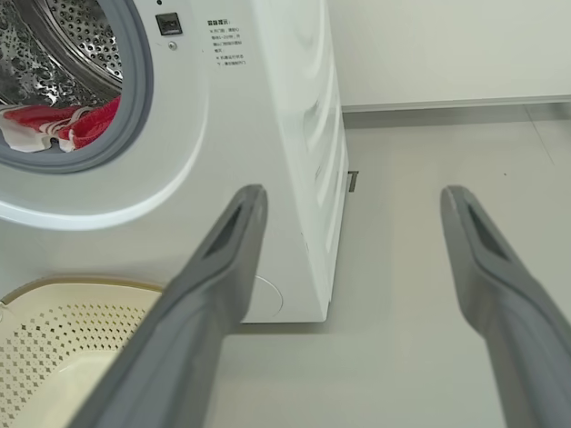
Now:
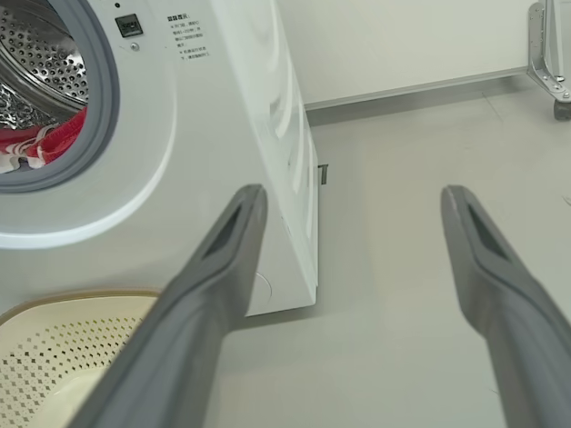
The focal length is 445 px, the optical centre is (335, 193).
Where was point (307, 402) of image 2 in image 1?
[303, 422]
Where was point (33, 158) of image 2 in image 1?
[64, 140]
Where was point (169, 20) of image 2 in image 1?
[209, 24]
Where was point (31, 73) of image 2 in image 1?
[78, 47]
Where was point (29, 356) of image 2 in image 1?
[40, 331]
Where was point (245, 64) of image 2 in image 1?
[283, 73]
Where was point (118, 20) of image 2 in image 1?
[159, 17]
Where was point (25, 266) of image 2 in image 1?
[46, 244]
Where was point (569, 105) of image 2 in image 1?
out of view
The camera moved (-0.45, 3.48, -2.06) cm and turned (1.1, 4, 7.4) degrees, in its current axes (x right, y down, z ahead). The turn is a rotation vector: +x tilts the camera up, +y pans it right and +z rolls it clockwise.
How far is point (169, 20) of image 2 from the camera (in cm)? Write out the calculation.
Match in image 1: (209, 24)
Lens distortion: small
With the camera's turn undone = (209, 24) rotated by (-1.1, -4, -7.4) degrees = (155, 50)
Parallax in y = 50 - 20 = 30 px
Pixels from centre = 50 - 193 = -143 px
Depth = (focal length · move down - pixels from centre · move ahead) / parallax = (445 · 3.48 - (-143) · (-2.06)) / 30 = (1548.6 - 294.58) / 30 = 1254.02 / 30 = 41.8 cm
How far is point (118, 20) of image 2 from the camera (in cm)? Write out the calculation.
Match in image 1: (159, 17)
Lens distortion: small
With the camera's turn undone = (159, 17) rotated by (-1.1, -4, -7.4) degrees = (102, 48)
Parallax in y = 48 - 20 = 28 px
Pixels from centre = 48 - 193 = -145 px
Depth = (focal length · move down - pixels from centre · move ahead) / parallax = (445 · 3.48 - (-145) · (-2.06)) / 28 = (1548.6 - 298.7) / 28 = 1249.9 / 28 = 44.6 cm
